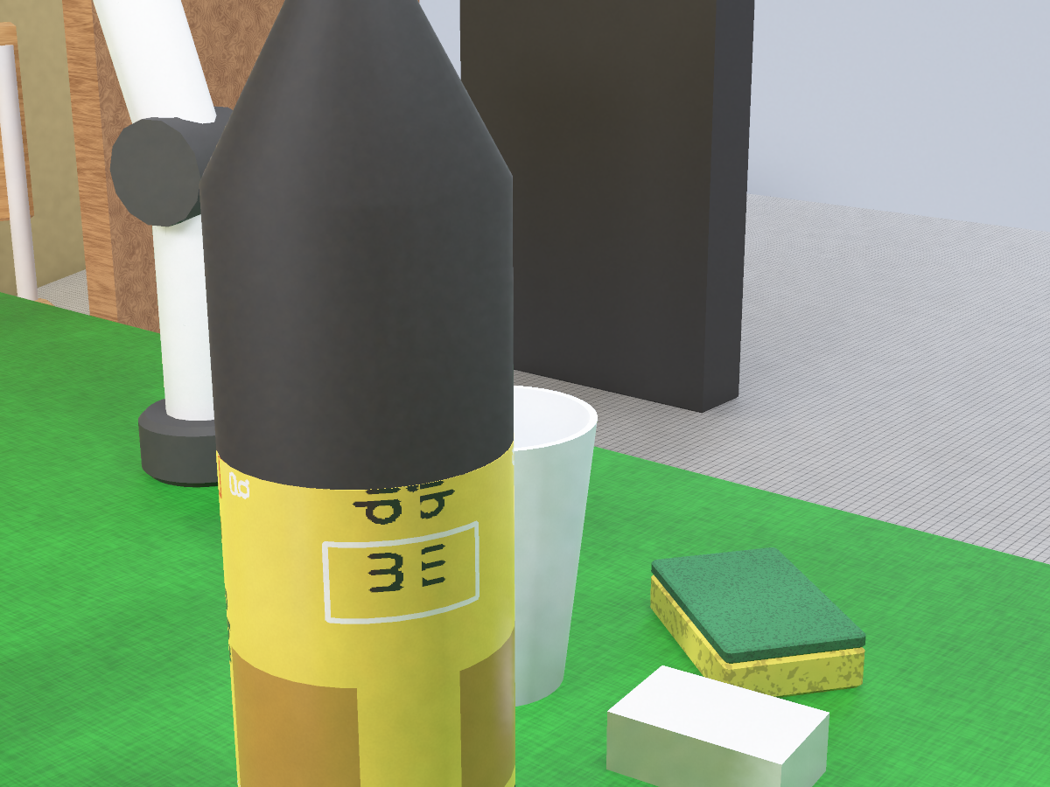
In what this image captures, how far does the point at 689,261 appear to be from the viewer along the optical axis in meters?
3.14

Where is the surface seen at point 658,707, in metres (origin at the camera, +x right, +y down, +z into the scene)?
(0.049, 0.116, 0.571)

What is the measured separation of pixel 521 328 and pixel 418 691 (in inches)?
119.55

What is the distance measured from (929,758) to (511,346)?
25.6 centimetres

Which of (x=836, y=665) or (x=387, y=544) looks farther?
(x=836, y=665)

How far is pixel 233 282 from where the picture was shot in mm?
416

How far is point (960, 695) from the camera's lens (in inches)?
24.79

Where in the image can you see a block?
(714, 735)

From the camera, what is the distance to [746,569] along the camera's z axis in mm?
689

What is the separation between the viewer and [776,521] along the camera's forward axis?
0.81 m

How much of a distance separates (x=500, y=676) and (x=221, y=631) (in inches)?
10.10

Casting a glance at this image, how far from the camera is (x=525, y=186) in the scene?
11.044ft

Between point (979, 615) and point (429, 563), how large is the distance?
0.36m

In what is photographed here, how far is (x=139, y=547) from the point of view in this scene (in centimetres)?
77.7

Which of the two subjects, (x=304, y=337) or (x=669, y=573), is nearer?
(x=304, y=337)

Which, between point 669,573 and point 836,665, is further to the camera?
point 669,573

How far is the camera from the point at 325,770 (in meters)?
0.45

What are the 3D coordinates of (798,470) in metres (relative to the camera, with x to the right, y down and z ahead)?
(0.508, 0.142, 2.887)
